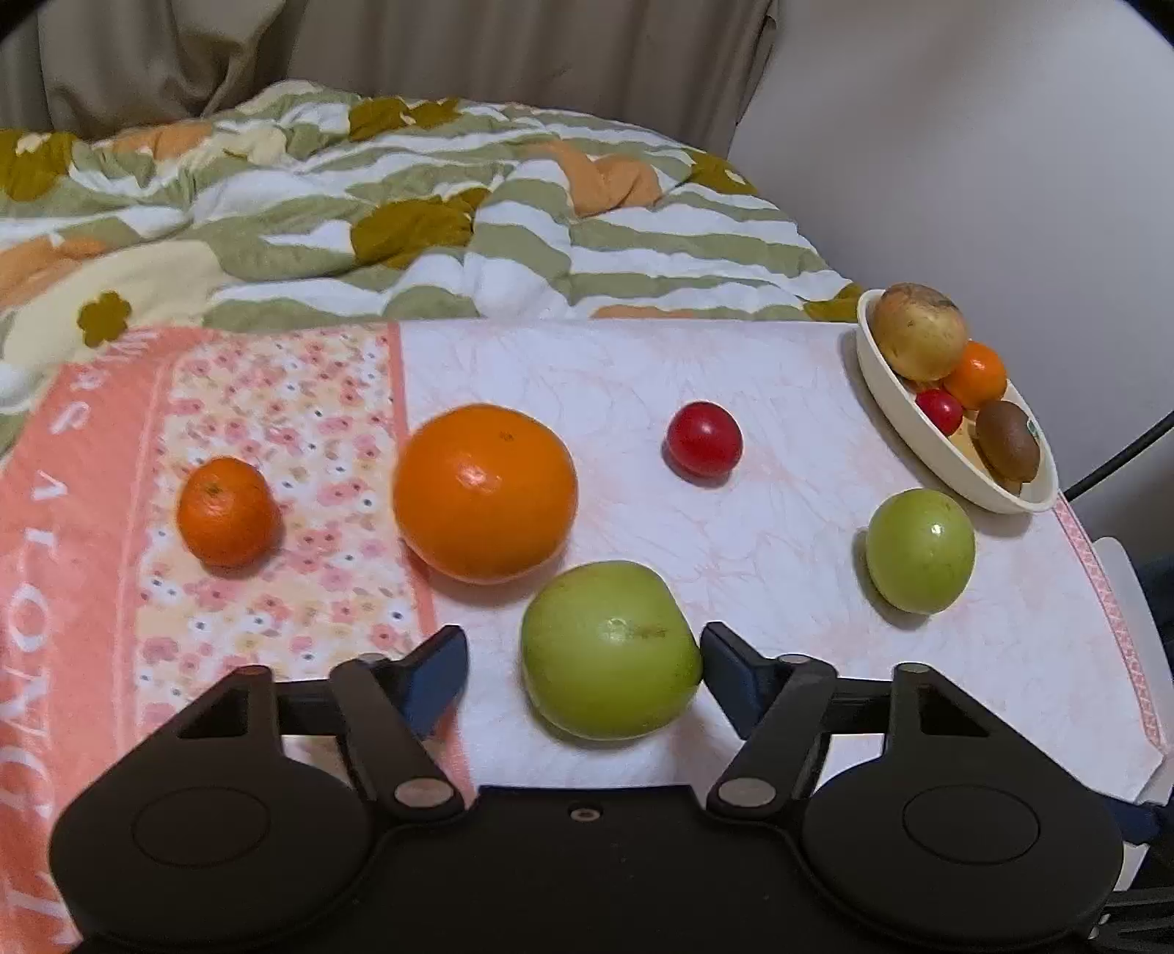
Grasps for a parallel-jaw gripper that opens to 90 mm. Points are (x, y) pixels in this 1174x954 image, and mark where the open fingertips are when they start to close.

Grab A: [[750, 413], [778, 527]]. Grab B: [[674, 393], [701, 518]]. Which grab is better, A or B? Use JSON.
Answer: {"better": "B", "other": "misses"}

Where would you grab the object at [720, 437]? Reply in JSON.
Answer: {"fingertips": [[634, 443], [752, 453]]}

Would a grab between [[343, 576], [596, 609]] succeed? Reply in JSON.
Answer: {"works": false, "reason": "slips"}

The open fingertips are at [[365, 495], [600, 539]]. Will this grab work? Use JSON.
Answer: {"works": true}

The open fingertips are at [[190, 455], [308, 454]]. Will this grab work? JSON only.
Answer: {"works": false, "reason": "misses"}

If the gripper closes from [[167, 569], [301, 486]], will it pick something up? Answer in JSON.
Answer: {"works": true}

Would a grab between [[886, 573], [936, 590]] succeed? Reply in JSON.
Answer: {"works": false, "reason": "too_narrow"}

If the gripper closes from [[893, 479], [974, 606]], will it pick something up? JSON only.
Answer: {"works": false, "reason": "slips"}

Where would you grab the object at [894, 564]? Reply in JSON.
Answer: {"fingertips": [[863, 493], [950, 633]]}

